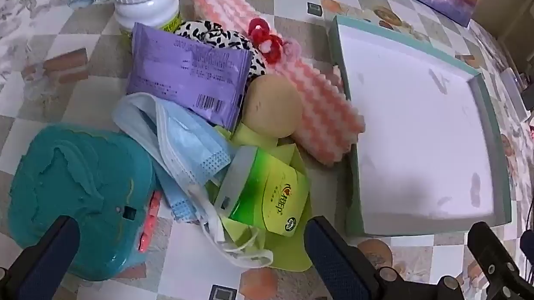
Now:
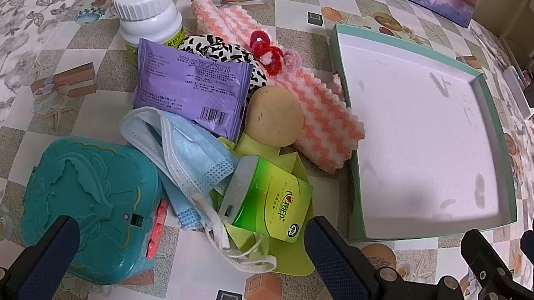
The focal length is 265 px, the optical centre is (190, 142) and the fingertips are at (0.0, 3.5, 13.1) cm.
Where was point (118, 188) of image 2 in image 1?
[110, 179]
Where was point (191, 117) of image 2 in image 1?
[187, 105]
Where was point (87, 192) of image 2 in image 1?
[77, 183]
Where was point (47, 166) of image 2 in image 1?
[35, 154]
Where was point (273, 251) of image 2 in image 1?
[270, 245]
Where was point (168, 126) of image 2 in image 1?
[163, 113]
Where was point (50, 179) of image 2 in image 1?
[39, 169]
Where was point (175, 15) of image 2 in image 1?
out of view
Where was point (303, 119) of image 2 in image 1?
[301, 109]
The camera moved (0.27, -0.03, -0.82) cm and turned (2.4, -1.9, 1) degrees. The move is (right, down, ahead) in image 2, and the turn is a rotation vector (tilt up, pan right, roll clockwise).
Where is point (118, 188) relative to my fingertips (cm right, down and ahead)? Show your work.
In image 1: (110, 179)
Lens distortion: small
Corrected for the turn = (110, 179) rotated by (-2.4, 1.9, -1) degrees = (120, 191)
Shift in y = 191 - 188 = 3 px, too small to triangulate
Depth ≈ 13.8 cm
Right of the camera ≈ -3.9 cm
Down from the camera ≈ 2.5 cm
Offset = (right, down, depth) - fingertips = (-3.9, 2.5, 13.8) - (0.0, 3.5, 13.1) = (-3.9, -1.0, 0.7) cm
Is that point where the fingertips would close? maybe
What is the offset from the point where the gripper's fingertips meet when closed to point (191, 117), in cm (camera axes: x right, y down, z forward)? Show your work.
In image 1: (187, 105)
Lens distortion: small
Corrected for the turn = (187, 105) rotated by (-2.4, 1.9, -1) degrees = (195, 116)
Shift in x = 195 - 191 = 4 px, too small to triangulate
Depth ≈ 20.9 cm
Right of the camera = (x - centre x) · depth / focal length = (191 - 190) · 20.9 / 265 = 0.1 cm
Down from the camera = (y - centre y) · depth / focal length = (117 - 142) · 20.9 / 265 = -2.0 cm
Offset = (right, down, depth) - fingertips = (0.1, -2.0, 20.9) - (0.0, 3.5, 13.1) = (0.1, -5.5, 7.8) cm
Is that point where the fingertips would close? no
